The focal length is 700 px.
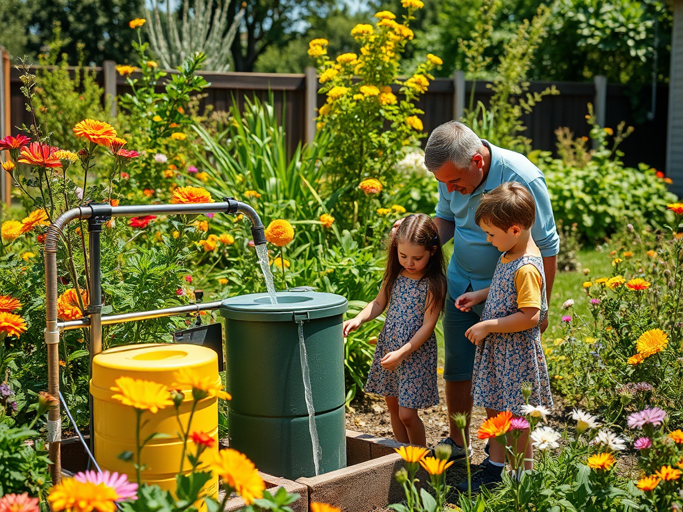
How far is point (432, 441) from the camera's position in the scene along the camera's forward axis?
327 cm

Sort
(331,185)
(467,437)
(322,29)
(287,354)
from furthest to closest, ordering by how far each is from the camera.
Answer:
1. (322,29)
2. (331,185)
3. (467,437)
4. (287,354)

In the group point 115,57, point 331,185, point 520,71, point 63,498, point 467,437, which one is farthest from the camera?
point 115,57

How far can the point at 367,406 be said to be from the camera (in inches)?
145

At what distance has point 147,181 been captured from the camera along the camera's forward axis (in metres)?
4.52

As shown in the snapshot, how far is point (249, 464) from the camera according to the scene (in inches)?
51.0

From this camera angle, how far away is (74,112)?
708 centimetres

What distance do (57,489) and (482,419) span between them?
8.55 feet

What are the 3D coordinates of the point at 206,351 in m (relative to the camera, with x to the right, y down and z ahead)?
(-0.39, 0.27, 2.00)

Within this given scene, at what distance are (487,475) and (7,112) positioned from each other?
7.81 m

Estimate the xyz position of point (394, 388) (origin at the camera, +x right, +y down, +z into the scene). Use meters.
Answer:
(0.22, 0.54, 2.85)

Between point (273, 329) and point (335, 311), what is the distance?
0.23 meters

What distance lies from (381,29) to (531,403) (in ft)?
9.54

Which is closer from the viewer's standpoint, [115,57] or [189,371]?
[189,371]

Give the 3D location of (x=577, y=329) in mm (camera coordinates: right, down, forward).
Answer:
(1275, 395, 3785)

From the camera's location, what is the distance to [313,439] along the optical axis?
240cm

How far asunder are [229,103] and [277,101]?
26.7 inches

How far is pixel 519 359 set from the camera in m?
2.49

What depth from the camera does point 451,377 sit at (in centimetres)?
296

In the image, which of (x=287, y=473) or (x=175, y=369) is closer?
(x=175, y=369)

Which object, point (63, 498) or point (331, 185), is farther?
point (331, 185)

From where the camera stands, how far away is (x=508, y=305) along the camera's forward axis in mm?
2508

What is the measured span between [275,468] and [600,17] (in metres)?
12.7
